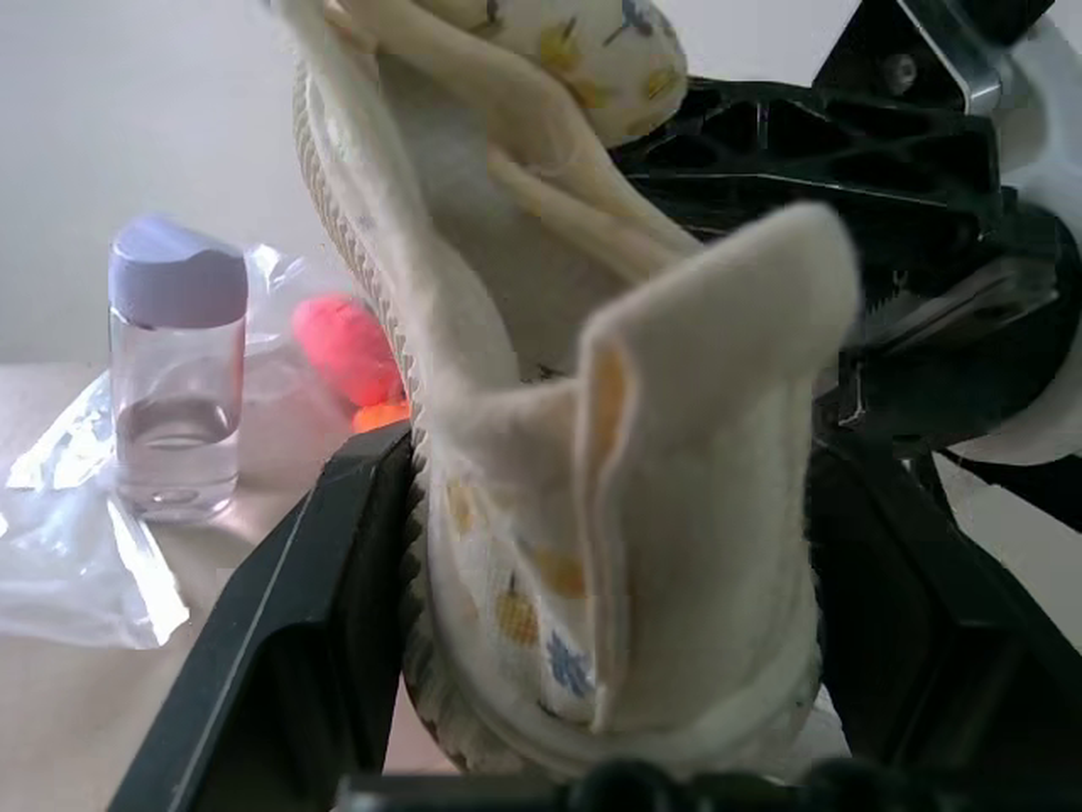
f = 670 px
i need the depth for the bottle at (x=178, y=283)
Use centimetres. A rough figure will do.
26 centimetres, roughly.
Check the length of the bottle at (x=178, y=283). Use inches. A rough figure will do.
5 inches end to end.
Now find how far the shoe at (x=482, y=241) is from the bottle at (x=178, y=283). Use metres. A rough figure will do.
Roughly 0.24 metres in a straight line.
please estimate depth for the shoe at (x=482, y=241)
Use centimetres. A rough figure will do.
7 centimetres or so.
